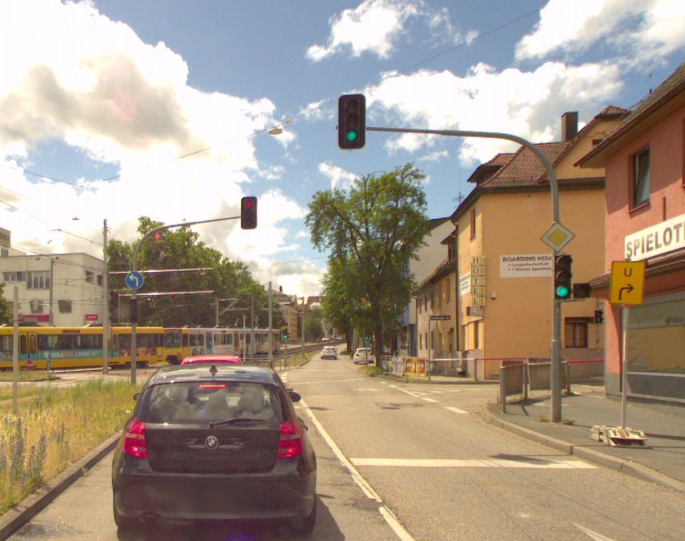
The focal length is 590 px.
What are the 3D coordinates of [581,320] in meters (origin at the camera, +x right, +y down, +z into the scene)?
(9.80, 2.39, 29.32)

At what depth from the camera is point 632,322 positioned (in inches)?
649

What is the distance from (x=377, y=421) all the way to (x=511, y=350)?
17249 millimetres

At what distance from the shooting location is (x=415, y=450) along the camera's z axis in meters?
9.28

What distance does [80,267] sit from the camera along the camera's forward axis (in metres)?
63.9

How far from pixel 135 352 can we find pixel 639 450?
41834 mm

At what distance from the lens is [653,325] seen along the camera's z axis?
15554 millimetres

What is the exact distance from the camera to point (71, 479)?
585cm

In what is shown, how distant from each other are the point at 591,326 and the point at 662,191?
585 inches

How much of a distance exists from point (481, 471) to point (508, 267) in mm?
22191

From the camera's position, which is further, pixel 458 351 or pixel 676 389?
pixel 458 351

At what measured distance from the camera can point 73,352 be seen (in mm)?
40390

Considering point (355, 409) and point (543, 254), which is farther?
point (543, 254)

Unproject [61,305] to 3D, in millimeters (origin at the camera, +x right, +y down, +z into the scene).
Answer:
(-32733, 3631, 62856)

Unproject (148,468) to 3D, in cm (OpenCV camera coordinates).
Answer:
(-148, 150, 417)

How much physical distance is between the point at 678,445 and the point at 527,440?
1908 mm

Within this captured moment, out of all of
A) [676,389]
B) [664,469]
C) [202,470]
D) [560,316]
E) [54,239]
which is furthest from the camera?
[560,316]

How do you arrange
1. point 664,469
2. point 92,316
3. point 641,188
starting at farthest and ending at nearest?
point 92,316
point 641,188
point 664,469

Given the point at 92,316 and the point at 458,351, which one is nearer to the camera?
the point at 458,351

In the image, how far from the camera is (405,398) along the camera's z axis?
1895 centimetres

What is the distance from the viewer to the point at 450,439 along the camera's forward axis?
10472 mm

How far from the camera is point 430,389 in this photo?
75.9 ft

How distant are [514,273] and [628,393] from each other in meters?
13.3
